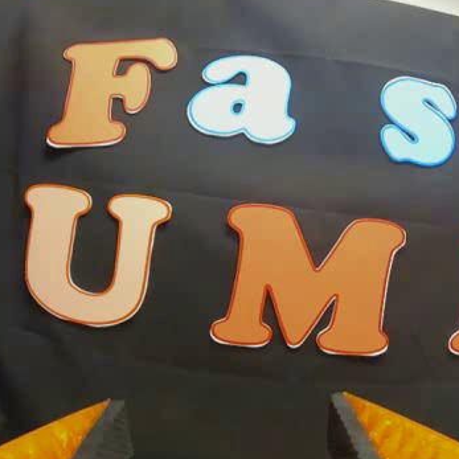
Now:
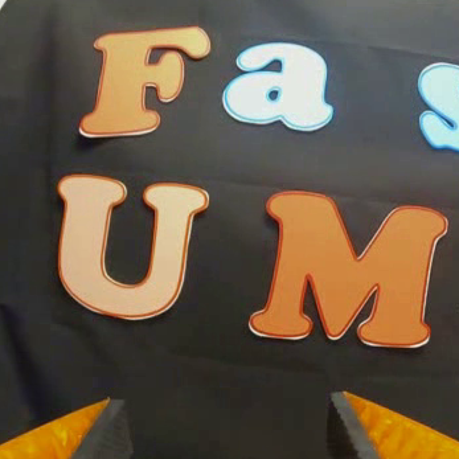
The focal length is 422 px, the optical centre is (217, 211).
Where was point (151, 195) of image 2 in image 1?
[115, 205]
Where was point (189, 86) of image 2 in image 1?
[155, 98]
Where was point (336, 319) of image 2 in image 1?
[296, 328]
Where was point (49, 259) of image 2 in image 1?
[17, 267]
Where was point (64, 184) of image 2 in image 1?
[31, 193]
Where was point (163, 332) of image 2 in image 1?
[126, 339]
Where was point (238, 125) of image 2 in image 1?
[202, 137]
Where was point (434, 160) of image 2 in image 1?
[394, 173]
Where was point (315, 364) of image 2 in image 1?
[275, 371]
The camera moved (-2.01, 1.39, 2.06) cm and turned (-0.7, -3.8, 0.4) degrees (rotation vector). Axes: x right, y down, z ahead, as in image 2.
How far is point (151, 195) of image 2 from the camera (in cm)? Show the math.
Match in image 1: (115, 205)
Lens distortion: small
With the camera's turn undone = (115, 205) rotated by (0.7, 3.8, -0.4) degrees = (144, 201)
Shift in x = 144 − 151 = -7 px, too small to triangulate
Depth ≈ 83.0 cm
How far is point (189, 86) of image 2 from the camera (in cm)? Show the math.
Match in image 1: (155, 98)
Lens distortion: too large to triangulate
Depth ≈ 89.3 cm
